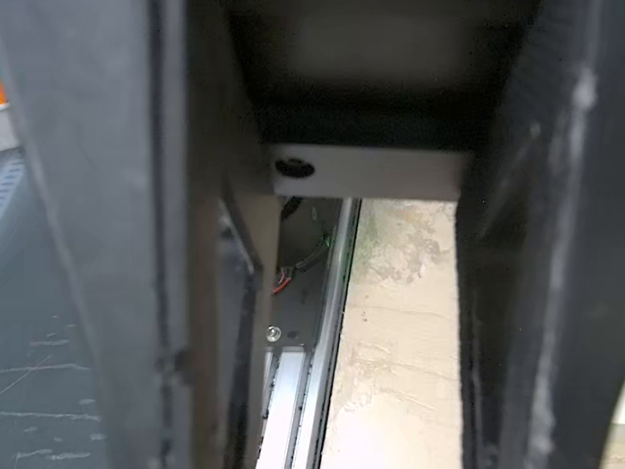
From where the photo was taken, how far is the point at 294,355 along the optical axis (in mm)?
439

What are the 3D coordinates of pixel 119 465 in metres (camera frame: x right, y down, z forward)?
(-0.020, 0.023, 0.056)

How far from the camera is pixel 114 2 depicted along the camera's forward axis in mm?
51

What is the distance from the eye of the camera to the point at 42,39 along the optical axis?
52mm

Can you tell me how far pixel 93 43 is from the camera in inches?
2.04

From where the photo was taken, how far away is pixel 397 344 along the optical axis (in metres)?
0.41

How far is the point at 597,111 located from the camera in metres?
0.05

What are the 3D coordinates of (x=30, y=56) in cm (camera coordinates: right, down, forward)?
(-2.5, -1.4, 5.2)

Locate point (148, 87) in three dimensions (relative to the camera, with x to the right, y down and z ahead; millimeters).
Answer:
(-14, -12, 52)

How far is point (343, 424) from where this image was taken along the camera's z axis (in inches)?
15.29

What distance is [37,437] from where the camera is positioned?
1.574ft

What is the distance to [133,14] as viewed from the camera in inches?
2.02
